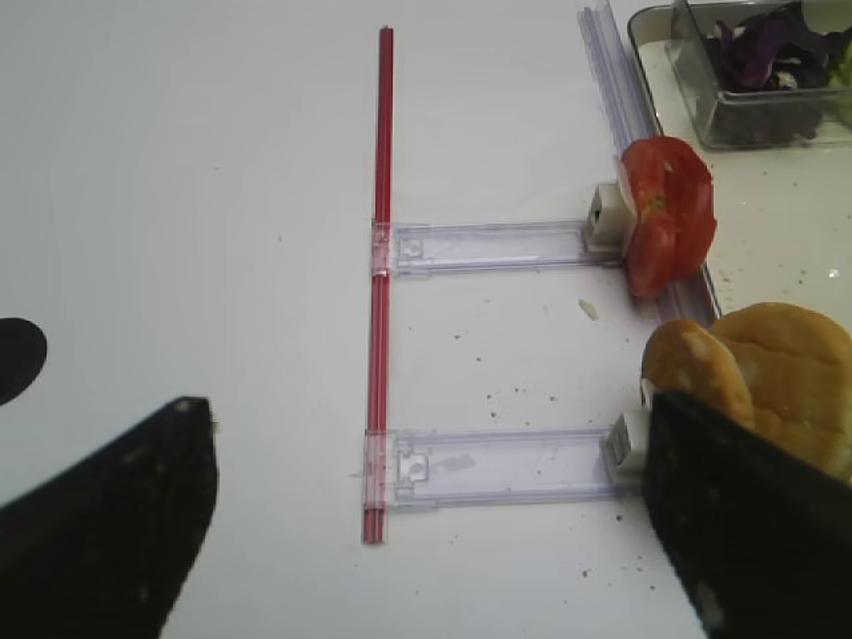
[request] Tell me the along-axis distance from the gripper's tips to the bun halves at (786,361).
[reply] 13.5cm
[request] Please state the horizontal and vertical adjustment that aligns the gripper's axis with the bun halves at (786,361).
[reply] right 14.7cm and down 5.5cm
